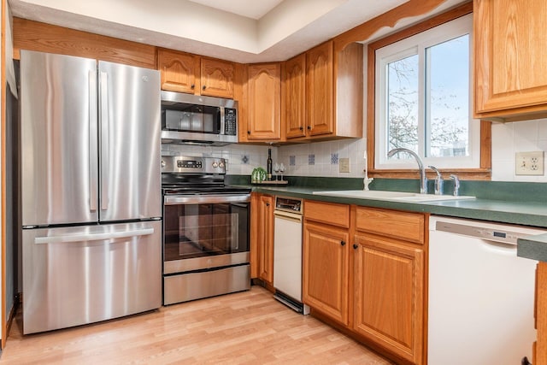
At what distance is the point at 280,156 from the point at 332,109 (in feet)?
4.02

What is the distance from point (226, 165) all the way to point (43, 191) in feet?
5.27

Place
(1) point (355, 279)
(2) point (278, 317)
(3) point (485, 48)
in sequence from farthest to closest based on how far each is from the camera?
(2) point (278, 317)
(1) point (355, 279)
(3) point (485, 48)

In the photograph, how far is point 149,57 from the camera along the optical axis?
2.77 metres

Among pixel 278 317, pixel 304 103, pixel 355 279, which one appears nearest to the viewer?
pixel 355 279

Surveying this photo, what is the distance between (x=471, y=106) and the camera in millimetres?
2025

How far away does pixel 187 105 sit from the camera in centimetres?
293

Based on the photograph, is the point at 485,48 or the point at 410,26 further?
the point at 410,26

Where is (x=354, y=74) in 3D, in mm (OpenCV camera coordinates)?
(638, -851, 2676)

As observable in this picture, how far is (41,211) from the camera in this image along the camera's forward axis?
211cm

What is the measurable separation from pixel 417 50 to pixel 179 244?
2.25 m

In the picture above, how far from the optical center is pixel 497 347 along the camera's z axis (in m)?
1.32

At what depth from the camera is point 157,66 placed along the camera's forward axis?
2826mm

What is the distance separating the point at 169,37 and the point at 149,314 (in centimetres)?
209

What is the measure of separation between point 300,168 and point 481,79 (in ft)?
6.46

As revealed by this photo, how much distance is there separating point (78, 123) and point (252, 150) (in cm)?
176

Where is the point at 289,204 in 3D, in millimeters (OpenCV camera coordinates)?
(121, 170, 2588)

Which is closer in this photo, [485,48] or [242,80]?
[485,48]

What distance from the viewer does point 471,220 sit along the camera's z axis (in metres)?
1.42

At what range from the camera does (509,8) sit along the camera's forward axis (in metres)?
1.53

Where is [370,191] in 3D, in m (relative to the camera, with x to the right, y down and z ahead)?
(0.73, 0.06, 2.56)

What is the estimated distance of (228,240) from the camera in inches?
113

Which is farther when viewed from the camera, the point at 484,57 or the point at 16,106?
the point at 16,106
